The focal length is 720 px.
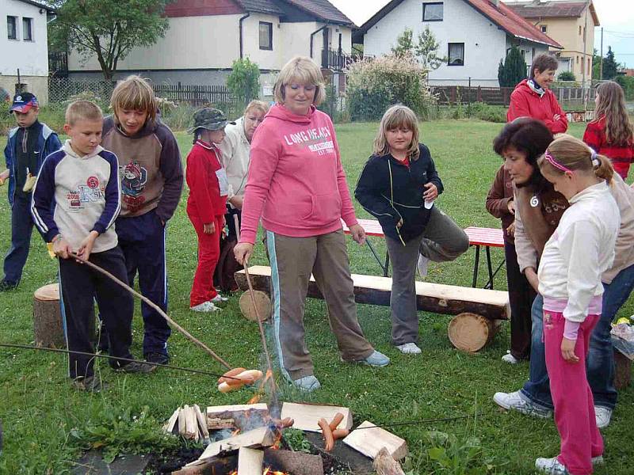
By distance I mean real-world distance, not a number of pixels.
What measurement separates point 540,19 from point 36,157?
5492cm

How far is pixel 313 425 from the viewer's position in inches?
155

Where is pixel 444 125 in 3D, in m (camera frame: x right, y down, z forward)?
(4.47, -3.94, 25.31)

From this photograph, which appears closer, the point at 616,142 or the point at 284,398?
the point at 284,398

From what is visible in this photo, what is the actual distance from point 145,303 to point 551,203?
2877mm

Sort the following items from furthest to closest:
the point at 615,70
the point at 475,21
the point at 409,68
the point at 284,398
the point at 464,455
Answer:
1. the point at 615,70
2. the point at 475,21
3. the point at 409,68
4. the point at 284,398
5. the point at 464,455

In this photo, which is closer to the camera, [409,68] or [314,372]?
[314,372]

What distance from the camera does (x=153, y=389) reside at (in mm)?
4633

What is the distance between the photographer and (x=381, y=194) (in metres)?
5.19

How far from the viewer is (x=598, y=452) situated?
3553mm

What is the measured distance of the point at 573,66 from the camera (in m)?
55.2

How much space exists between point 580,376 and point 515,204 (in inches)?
47.3

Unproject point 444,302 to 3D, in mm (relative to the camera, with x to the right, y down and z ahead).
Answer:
(970, 498, 5484)

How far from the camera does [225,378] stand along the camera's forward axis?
4.16 m

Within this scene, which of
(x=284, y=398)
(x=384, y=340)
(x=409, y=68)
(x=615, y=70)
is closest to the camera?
(x=284, y=398)

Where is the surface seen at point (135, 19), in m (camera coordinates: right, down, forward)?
(-8.87, -10.65, 35.09)

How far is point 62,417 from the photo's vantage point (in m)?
3.97

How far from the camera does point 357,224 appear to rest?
4953mm

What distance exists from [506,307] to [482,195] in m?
6.60

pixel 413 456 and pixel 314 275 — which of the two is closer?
pixel 413 456

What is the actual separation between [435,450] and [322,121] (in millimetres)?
2226

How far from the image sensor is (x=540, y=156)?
3.92m

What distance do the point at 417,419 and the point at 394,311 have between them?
4.49 feet
